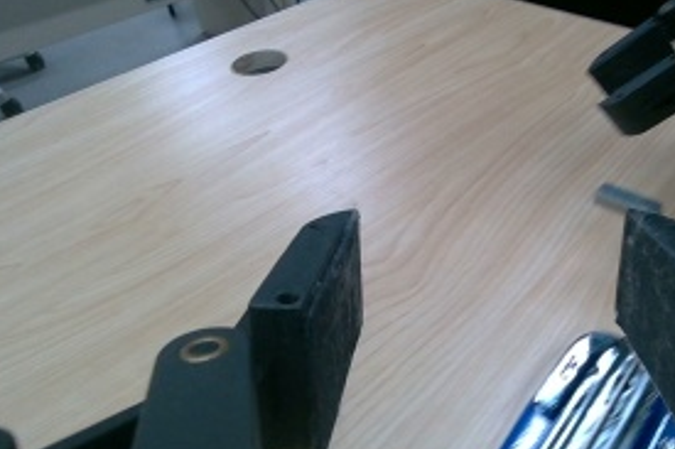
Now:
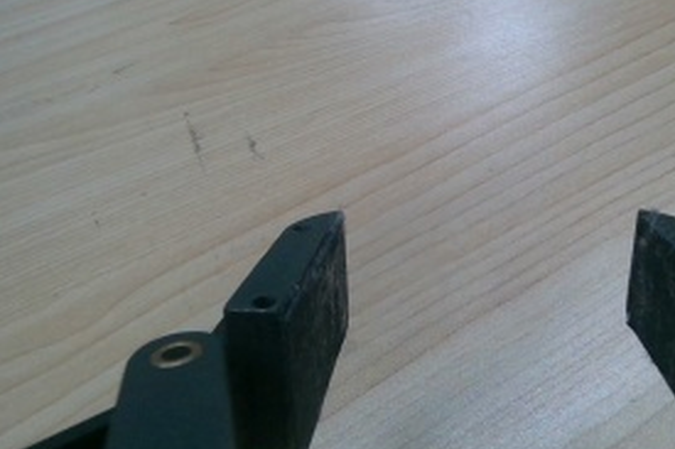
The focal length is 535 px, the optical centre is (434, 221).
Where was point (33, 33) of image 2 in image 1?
out of view
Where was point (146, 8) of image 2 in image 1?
out of view
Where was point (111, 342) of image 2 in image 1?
out of view
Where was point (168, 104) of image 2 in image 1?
out of view
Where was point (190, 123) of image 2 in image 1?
out of view
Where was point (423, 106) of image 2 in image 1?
out of view
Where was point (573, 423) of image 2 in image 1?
out of view
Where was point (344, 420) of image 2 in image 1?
out of view
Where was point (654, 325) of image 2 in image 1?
on the gripper
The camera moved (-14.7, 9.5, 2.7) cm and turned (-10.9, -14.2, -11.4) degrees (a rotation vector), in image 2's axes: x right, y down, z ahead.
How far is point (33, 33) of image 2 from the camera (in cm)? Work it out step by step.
In image 1: out of view, so can't triangulate
Depth: about 28.7 cm
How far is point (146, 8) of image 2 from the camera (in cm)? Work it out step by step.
In image 1: out of view, so can't triangulate
Depth: about 29.2 cm
